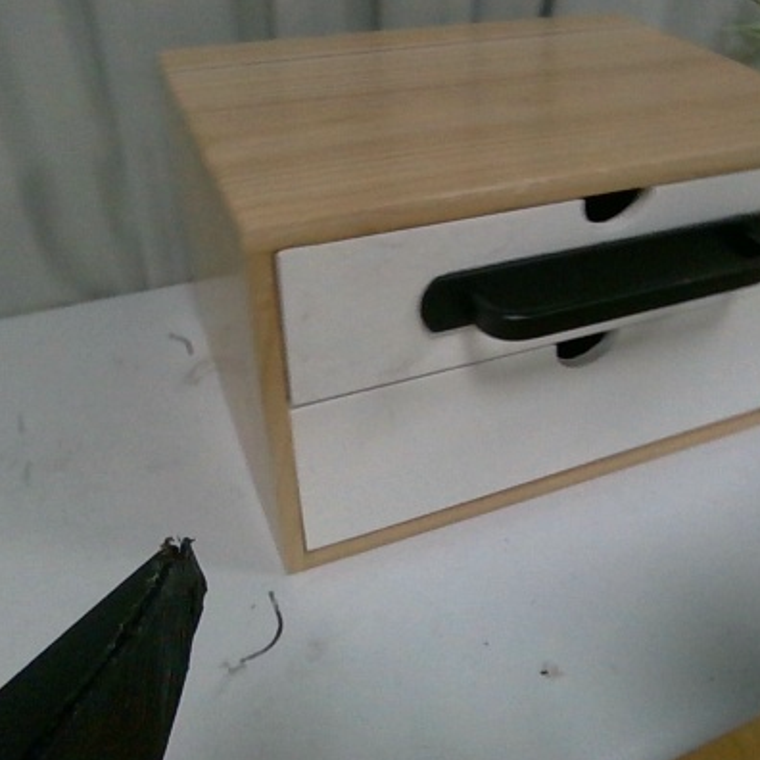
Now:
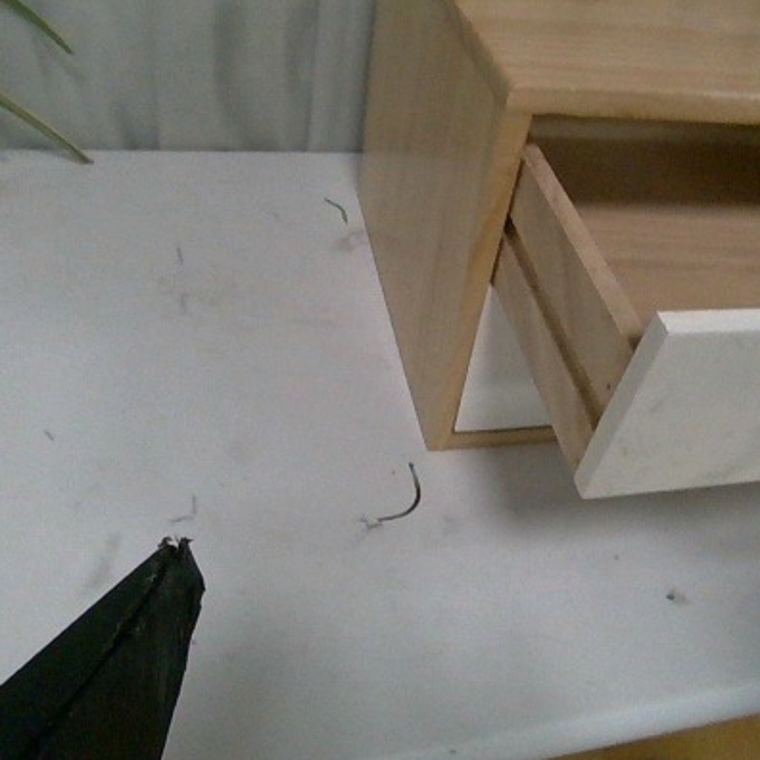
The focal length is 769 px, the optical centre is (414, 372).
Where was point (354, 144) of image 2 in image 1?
[188, 274]
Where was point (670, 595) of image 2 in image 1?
[544, 671]
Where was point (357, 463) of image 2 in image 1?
[216, 605]
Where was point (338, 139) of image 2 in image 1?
[176, 270]
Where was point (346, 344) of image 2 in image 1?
[198, 481]
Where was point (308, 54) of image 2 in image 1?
[123, 201]
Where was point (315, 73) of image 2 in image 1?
[135, 217]
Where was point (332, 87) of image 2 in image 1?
[155, 226]
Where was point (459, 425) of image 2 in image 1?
[311, 542]
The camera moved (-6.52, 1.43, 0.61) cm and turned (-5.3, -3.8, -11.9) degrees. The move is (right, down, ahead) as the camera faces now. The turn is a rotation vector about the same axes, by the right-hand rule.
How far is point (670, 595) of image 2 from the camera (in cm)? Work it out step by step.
In image 1: (544, 671)
Lens distortion: small
Without the rotation = (544, 671) rotated by (5.3, 3.8, 11.9) degrees = (535, 620)
Parallax in x = 535 − 670 = -135 px
Pixels from centre = 535 − 414 = 121 px
Depth = (focal length × move right − pixels from centre × move ahead) / parallax = (769 × (-6.52) − 121 × 0.61) / (-135) = (-5013.88 − 73.81) / (-135) = -5087.69 / (-135) = 37.7 cm
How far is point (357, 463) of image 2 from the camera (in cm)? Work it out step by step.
In image 1: (216, 605)
Lens distortion: small
Without the rotation = (216, 605) rotated by (5.3, 3.8, 11.9) degrees = (238, 488)
Parallax in x = 238 − 357 = -119 px
Pixels from centre = 238 − 414 = -176 px
Depth = (focal length × move right − pixels from centre × move ahead) / parallax = (769 × (-6.52) − (-176) × 0.61) / (-119) = (-5013.88 − (-107.36)) / (-119) = -4906.52 / (-119) = 41.2 cm
